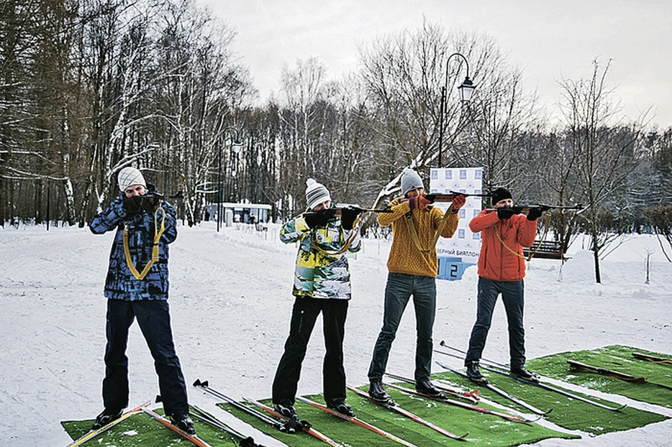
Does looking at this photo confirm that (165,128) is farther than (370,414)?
Yes

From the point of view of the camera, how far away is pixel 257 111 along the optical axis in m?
59.0

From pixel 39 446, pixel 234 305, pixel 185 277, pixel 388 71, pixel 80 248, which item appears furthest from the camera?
pixel 388 71

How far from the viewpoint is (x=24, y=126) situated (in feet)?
61.9

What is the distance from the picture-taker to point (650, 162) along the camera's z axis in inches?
1900

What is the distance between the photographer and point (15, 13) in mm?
14580

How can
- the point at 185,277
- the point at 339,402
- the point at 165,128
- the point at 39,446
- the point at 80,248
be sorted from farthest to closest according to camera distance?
the point at 165,128 → the point at 80,248 → the point at 185,277 → the point at 339,402 → the point at 39,446

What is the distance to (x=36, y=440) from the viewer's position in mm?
3889

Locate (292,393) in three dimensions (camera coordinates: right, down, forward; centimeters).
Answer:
(-34, 133, 459)

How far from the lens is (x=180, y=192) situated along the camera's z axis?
4621 mm

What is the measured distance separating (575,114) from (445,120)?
23.3 ft

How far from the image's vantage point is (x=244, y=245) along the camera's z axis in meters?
23.8

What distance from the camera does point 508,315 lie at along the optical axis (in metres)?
6.08

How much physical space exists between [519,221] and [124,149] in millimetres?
40755

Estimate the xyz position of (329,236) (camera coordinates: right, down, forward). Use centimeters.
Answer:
(-5, 10, 466)

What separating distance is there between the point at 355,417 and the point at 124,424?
1.70m

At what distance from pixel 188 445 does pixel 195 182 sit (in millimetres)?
35668

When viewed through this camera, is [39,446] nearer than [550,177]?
Yes

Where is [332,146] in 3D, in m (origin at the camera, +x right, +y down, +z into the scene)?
(-0.21, -5.06, 38.87)

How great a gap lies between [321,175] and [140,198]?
33140mm

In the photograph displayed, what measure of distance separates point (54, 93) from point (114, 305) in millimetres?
15556

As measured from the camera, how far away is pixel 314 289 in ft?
15.0

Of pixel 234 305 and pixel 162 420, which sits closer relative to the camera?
pixel 162 420
